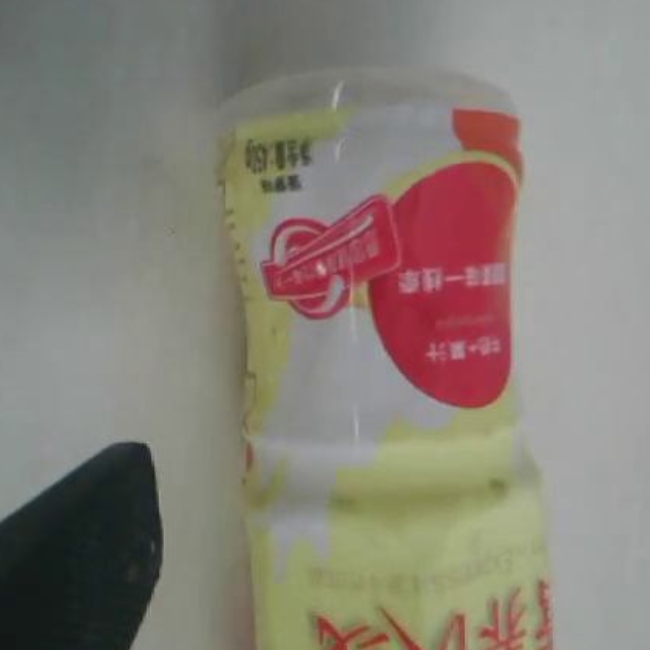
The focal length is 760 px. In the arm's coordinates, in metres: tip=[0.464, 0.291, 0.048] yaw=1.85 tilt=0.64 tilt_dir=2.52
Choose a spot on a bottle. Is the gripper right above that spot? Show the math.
Bottle: pixel (386, 405)
Where the gripper would land: (368, 474)
Offset right in the picture ≈ 0.005 m
Offset up in the picture ≈ 0.012 m
Picture right, in the arm's axes = (cos(yaw), sin(yaw)) = (cos(1.85), sin(1.85)) = (-0.276, 0.961)
Picture up, in the arm's axes = (-sin(yaw), cos(yaw)) = (-0.961, -0.276)
Move = offset right × picture right + offset up × picture up = 0.005 × (-0.276, 0.961) + 0.012 × (-0.961, -0.276) = (-0.013, 0.001) m
Goal = tip + move = (0.464, 0.291) + (-0.013, 0.001) = (0.451, 0.292) m
Length of the move = √((-0.013)² + 0.001²) = 0.013 m
Lined up (within 0.02 m)? 0.013 < 0.02, so yes
